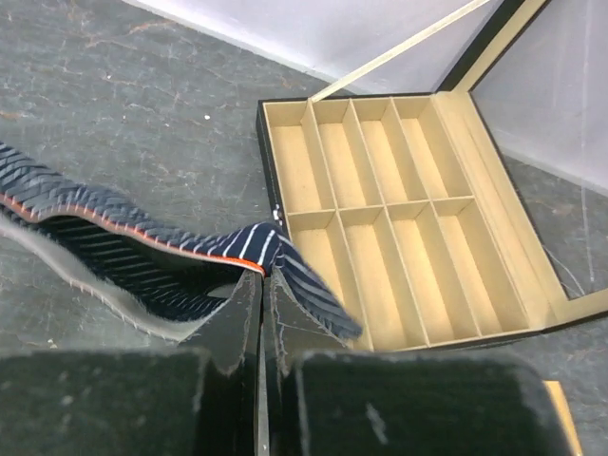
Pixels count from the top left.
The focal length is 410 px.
| closer one (the surface at column 523, row 32, the surface at column 188, row 28) | The surface at column 523, row 32 |
| the surface at column 331, row 265 / the surface at column 127, row 85 distance | 38.1 centimetres |
| the surface at column 564, row 332 z distance from camera | 50.3 centimetres |
| camera depth of the surface at column 229, row 50 | 62.4 centimetres |
| the surface at column 127, row 85 camera range | 56.1 centimetres |
| the surface at column 86, row 84 depth value | 55.0 centimetres |
| spatial distance the surface at column 564, row 332 to the surface at column 523, row 32 | 34.8 centimetres |
